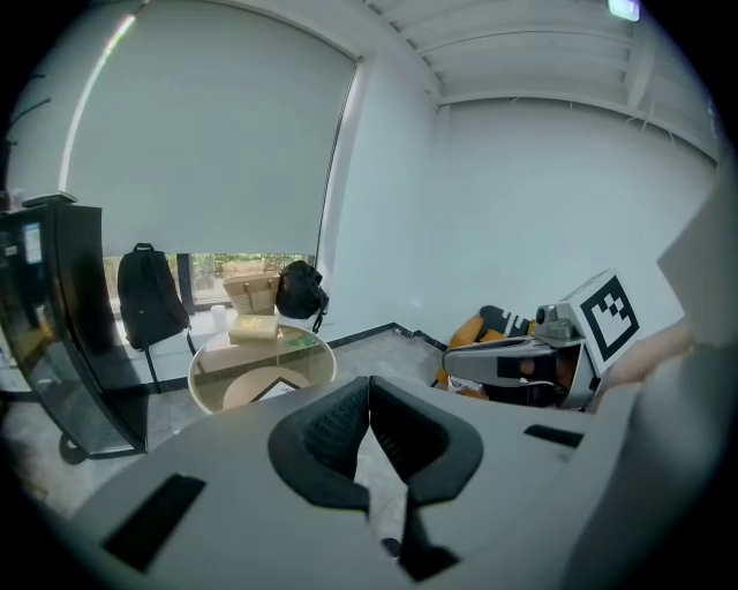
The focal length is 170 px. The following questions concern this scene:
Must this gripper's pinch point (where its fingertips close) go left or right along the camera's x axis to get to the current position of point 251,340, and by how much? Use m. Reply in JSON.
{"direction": "left", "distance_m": 0.561}

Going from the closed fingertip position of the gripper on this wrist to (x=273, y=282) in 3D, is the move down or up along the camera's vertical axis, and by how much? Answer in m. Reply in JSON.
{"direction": "up", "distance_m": 0.127}

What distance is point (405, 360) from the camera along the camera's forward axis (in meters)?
1.521

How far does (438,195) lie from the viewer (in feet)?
5.169

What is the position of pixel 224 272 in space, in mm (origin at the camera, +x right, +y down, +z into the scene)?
(-1018, -156, 1027)

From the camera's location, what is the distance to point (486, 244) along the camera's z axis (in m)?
1.345

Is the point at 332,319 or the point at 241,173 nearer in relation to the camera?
the point at 241,173

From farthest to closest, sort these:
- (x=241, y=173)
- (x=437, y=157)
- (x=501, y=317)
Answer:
(x=437, y=157) → (x=501, y=317) → (x=241, y=173)

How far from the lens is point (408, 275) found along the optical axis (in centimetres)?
191.0

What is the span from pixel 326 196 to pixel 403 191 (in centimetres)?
69.1

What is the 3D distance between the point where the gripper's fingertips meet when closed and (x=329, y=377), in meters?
0.609

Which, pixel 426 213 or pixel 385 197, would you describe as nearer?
pixel 385 197

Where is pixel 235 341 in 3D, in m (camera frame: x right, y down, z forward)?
(-0.626, 0.225, 0.697)

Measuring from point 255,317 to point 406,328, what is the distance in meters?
1.568

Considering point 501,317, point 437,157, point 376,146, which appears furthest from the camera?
point 437,157

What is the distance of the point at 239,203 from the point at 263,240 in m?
0.276

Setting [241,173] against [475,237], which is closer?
[241,173]

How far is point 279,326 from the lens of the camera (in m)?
0.893

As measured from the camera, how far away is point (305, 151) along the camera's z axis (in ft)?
3.138

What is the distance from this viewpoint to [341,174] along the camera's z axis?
1072 millimetres

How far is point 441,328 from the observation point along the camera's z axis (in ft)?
5.707

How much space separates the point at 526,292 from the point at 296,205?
1.901 m

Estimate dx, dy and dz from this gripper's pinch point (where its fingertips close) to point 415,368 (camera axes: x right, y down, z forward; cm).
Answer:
(41.2, 59.4, 132.0)

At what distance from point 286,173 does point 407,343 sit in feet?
6.039

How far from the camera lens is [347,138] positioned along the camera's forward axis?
39.45 inches

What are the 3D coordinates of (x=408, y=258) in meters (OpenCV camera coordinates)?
(0.436, -0.382, 1.802)

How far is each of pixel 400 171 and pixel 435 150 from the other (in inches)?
26.83
